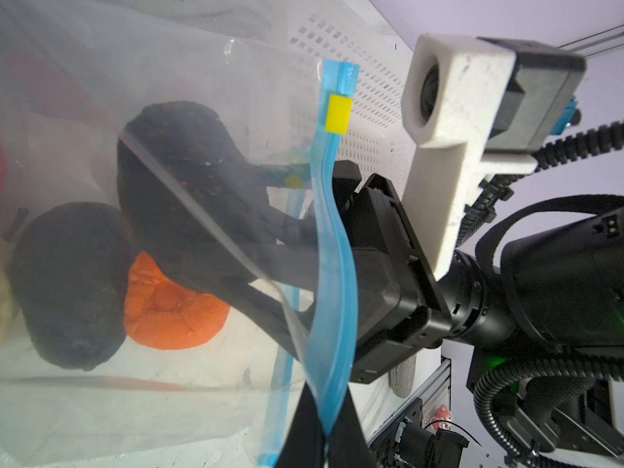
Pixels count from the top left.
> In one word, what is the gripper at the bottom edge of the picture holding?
Bag
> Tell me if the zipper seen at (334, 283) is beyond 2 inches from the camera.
Yes.
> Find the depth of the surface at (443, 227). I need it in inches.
The depth is 4.2 inches.
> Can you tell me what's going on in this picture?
A black robot arm is reaching into a clear plastic bag with a blue seal that has dark and orange lumpy objects in it, while a dark gripper at the bottom edge pinches the bag.
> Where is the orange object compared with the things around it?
The orange object is inside the clear bag, next to the dark lumpy objects.
